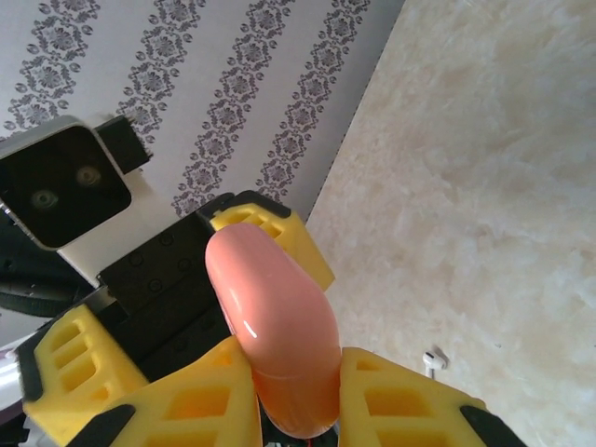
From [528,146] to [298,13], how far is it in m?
0.484

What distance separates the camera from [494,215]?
1.185ft

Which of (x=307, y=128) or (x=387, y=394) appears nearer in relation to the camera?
(x=387, y=394)

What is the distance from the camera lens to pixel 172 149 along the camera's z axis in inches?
25.53

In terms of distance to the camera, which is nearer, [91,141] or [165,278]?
[91,141]

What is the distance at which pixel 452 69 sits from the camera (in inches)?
18.95

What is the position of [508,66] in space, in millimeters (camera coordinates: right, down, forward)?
(233, -178, 401)

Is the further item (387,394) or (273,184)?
(273,184)

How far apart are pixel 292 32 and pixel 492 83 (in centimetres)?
38.6

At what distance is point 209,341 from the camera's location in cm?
16.2

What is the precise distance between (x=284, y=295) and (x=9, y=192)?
121 millimetres

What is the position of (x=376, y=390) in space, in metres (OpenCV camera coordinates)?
(0.015, 0.031, 0.070)

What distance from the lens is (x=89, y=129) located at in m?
0.144

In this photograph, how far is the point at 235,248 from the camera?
96mm

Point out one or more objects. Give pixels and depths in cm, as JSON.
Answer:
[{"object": "tiny white earbud", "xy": [430, 358], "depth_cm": 36.0}, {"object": "case", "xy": [270, 307], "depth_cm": 7.8}]

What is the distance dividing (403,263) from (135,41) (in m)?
0.533

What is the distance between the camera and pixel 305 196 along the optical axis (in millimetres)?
765

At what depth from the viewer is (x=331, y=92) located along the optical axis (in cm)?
71.8
